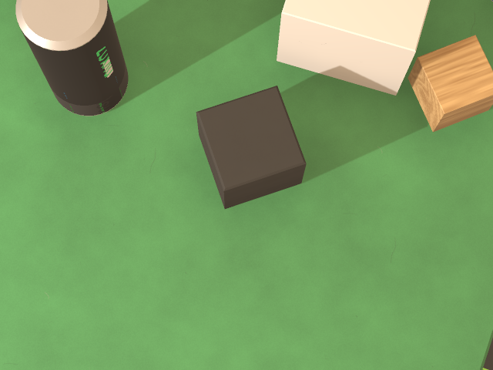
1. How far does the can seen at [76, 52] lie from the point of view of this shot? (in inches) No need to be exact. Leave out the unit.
25
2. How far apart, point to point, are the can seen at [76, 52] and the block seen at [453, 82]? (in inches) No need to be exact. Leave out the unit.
10
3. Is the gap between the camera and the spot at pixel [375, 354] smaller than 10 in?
no
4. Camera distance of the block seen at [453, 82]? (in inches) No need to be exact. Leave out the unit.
28
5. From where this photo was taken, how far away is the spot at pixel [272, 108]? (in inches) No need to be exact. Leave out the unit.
27
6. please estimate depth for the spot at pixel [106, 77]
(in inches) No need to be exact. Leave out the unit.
27
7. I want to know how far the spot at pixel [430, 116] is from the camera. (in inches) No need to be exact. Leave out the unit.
29
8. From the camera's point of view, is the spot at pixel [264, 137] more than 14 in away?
yes
